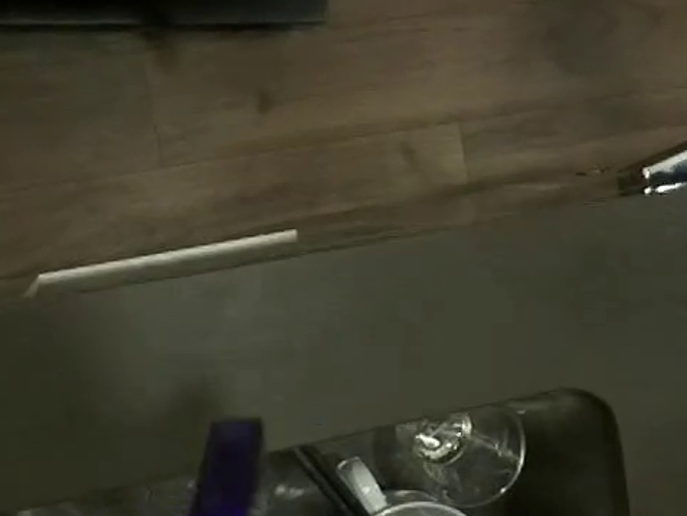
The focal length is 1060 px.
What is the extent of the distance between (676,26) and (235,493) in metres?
1.59

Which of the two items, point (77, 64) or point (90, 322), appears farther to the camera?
point (77, 64)

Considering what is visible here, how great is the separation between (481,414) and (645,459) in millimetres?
99

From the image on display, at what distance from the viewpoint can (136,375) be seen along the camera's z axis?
0.49 meters

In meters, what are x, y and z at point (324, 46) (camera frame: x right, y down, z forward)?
(-0.025, -0.285, 1.478)

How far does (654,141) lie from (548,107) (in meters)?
0.18

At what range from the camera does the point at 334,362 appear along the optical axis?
1.692 ft

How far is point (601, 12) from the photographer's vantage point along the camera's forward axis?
5.137ft

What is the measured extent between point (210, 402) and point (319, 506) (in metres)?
0.14

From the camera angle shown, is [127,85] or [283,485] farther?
[127,85]

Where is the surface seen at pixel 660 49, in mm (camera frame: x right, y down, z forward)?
(467, -304, 1588)

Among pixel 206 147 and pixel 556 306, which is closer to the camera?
pixel 556 306

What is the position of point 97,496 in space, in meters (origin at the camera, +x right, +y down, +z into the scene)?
(-0.128, 0.125, 0.544)

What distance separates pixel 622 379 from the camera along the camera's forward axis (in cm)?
54.8

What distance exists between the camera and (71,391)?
488 millimetres

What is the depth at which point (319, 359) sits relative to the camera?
1.686 feet

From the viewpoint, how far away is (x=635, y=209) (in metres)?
0.55

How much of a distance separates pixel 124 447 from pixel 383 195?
3.384 ft

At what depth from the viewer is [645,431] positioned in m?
0.55

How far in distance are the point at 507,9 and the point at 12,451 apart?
120.3 centimetres

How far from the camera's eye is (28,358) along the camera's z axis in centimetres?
48.5

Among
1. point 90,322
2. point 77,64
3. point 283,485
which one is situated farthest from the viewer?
point 77,64

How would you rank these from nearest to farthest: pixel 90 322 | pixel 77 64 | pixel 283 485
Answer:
pixel 90 322
pixel 283 485
pixel 77 64
